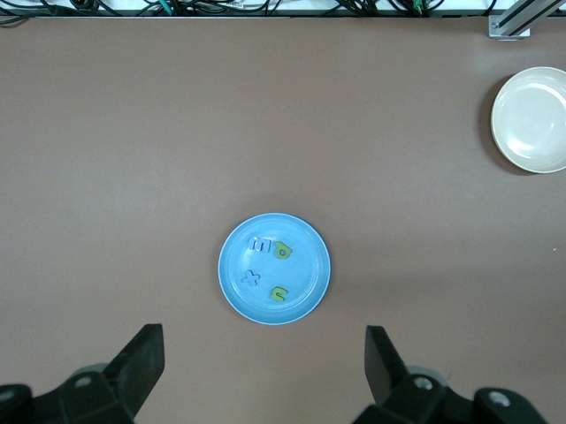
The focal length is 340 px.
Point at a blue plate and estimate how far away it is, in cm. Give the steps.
Position in the image: (311, 272)
Opposite edges: (217, 268), (331, 268)
Span in pixels = 331 - 217 = 114 px
Real span ≈ 20.1 cm
Depth = focal length · real span / span in pixels = 340 · 20.1 / 114 = 59.9 cm
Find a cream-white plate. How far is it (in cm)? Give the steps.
Position in the image: (531, 118)
Opposite edges: (527, 69), (527, 170)
Span in pixels = 170 - 69 = 101 px
Real span ≈ 19.3 cm
Depth = focal length · real span / span in pixels = 340 · 19.3 / 101 = 65.0 cm
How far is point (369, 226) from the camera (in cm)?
64.6
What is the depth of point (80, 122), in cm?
61.8
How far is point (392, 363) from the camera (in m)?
0.118
